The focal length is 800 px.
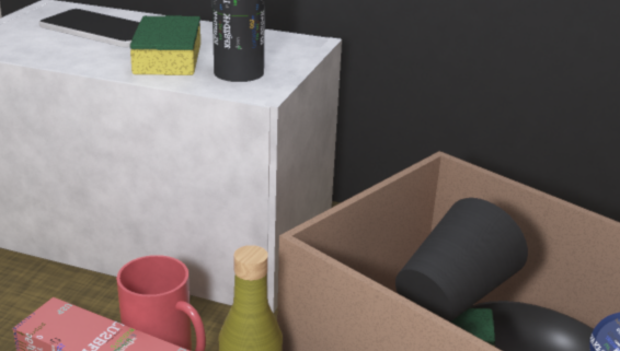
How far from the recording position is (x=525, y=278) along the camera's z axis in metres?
0.888

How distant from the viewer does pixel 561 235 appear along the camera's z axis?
2.752 feet

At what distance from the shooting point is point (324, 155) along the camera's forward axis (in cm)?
109.8

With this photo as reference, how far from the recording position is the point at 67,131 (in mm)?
968

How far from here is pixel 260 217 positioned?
932mm

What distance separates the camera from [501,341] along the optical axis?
0.847 meters

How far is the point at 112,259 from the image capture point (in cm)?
104.0

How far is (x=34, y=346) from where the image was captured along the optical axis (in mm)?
837

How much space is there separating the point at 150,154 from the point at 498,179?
0.400m

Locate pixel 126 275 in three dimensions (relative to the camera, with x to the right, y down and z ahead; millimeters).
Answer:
(-205, 111, 882)

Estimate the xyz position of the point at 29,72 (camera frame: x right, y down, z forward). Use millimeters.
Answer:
(-336, -123, 946)

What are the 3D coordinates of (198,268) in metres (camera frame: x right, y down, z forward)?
(-0.140, 0.117, 0.998)

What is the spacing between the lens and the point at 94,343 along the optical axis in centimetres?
82.5
